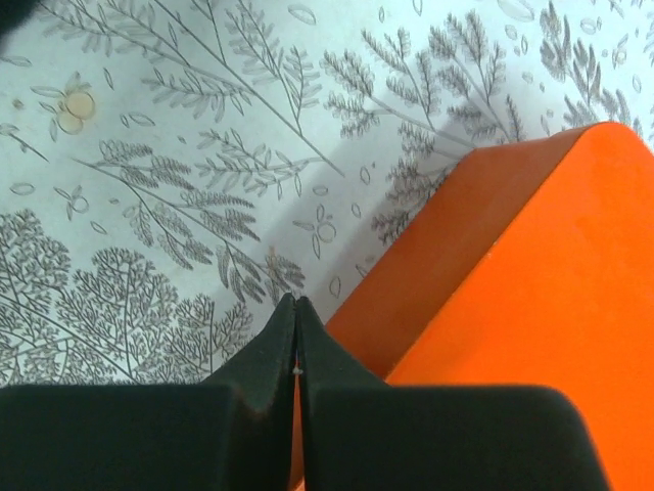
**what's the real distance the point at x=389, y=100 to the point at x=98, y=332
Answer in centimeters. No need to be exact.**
around 15 centimeters

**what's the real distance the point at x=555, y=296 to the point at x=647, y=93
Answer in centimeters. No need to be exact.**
around 15 centimeters

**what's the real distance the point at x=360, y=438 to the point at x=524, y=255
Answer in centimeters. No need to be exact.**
around 12 centimeters

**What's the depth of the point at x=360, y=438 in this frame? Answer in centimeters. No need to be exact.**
around 3 centimeters

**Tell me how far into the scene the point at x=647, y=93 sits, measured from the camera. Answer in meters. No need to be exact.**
around 0.23 meters

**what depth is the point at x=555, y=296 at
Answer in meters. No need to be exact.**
around 0.14 meters

